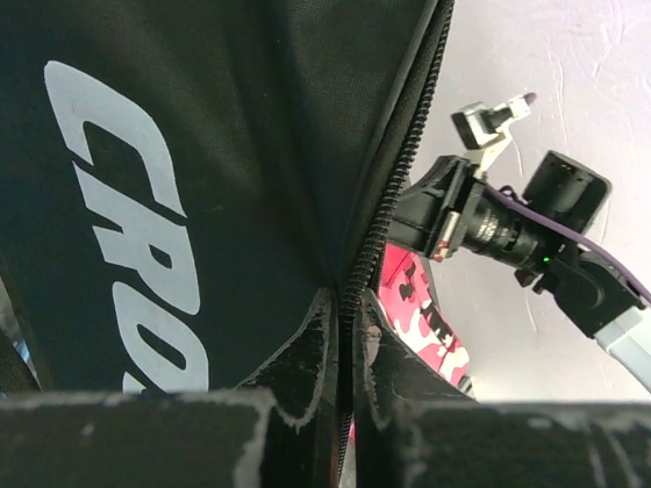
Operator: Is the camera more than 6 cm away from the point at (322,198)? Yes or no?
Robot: yes
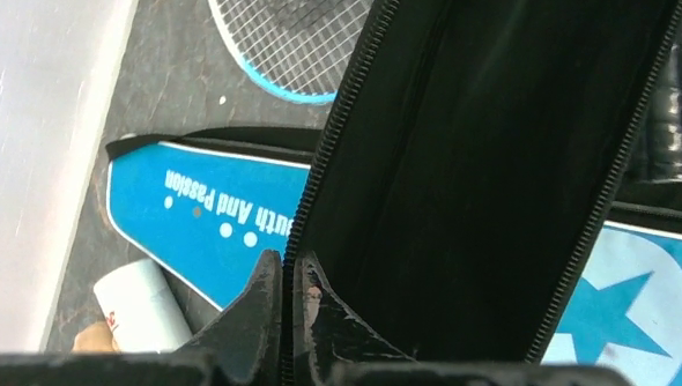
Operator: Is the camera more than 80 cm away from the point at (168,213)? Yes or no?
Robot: no
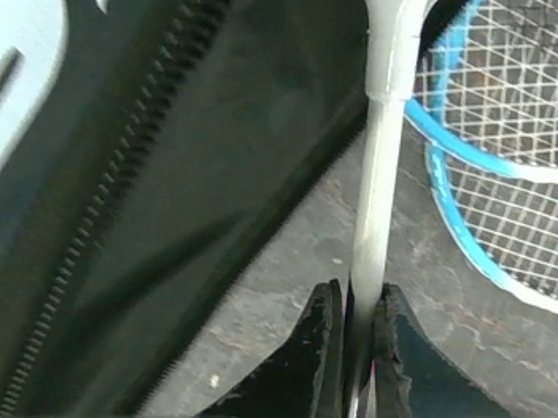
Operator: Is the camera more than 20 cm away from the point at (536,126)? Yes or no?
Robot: yes
